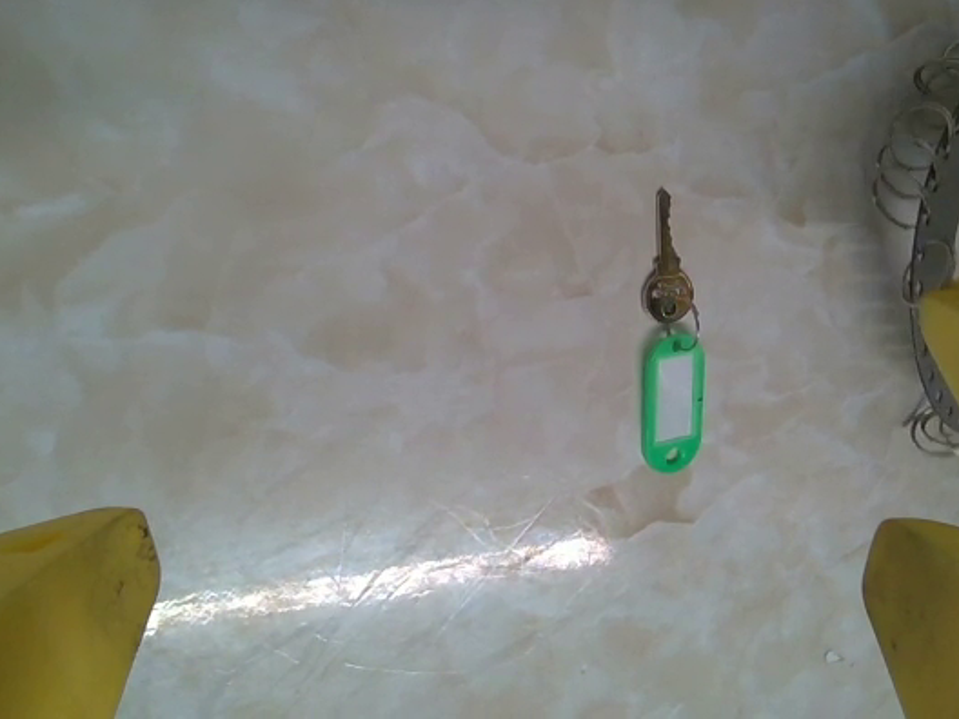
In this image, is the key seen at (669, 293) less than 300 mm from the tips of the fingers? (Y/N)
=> Y
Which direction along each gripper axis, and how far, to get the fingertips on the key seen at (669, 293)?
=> right by 51 mm, then down by 30 mm, then forward by 138 mm
